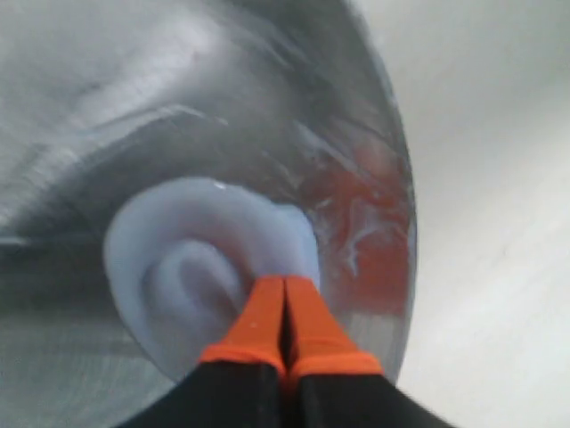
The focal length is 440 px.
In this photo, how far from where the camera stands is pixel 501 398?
6.98 inches

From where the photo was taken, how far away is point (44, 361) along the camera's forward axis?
10.9cm

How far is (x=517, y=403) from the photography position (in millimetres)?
182

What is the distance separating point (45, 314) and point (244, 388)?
64 mm

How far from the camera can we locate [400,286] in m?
0.14

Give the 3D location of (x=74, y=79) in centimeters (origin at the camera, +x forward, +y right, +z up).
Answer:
(9.6, -4.5, 2.5)

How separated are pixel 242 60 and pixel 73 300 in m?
0.07

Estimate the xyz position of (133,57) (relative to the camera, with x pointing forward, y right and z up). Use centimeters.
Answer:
(9.9, -3.3, 3.0)

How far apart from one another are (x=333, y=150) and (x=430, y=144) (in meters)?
0.03

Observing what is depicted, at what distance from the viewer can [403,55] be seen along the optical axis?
0.403ft

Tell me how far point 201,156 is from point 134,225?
0.076 ft

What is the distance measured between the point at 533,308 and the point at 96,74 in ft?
0.56

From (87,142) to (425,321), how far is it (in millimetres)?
120

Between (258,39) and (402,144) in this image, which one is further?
(402,144)

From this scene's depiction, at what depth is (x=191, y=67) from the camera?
0.338ft

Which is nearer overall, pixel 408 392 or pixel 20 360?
pixel 20 360

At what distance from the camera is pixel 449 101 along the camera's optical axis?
13.2 centimetres

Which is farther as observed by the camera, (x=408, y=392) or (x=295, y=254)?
(x=408, y=392)

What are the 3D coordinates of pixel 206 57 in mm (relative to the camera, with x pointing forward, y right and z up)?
(104, -18, 32)

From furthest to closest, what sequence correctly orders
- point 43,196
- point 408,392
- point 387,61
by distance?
point 408,392
point 387,61
point 43,196

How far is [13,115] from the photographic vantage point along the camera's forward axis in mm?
94

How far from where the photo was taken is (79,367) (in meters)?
0.11

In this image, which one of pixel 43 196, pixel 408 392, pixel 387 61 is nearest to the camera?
pixel 43 196
